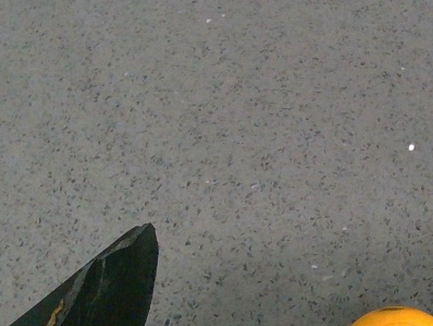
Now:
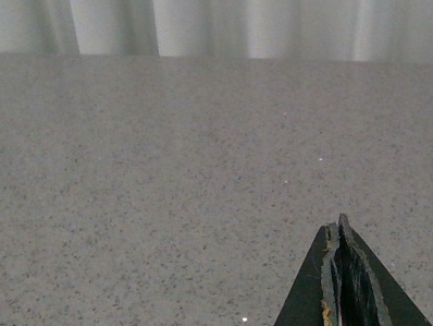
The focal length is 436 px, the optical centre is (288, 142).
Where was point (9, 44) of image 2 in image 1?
out of view
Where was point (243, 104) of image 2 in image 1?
[142, 5]
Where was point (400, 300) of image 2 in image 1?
on the gripper
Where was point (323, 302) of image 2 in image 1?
on the gripper
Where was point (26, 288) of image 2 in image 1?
out of view
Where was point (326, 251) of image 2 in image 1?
on the gripper
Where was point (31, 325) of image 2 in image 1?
out of view
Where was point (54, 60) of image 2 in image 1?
out of view
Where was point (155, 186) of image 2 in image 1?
out of view
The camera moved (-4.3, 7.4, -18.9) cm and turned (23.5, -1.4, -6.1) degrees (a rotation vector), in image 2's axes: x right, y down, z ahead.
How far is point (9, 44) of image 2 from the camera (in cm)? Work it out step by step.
In image 1: out of view, so can't triangulate
Depth by eye: about 69.5 cm
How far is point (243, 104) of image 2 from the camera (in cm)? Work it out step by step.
In image 1: (142, 5)
Lens distortion: small
With the camera's turn undone = (142, 5) rotated by (-23.5, 1.4, 6.1) degrees = (166, 175)
Disparity in x = 166 - 243 = -77 px
Pixels from centre = 166 - 288 = -122 px
Depth = (focal length * move right - pixels from centre * move ahead) / disparity = (436 * (-4.3) - (-122) * (-18.9)) / (-77) = (-1874.8 - 2305.8) / (-77) = -4180.6 / (-77) = 54.3 cm
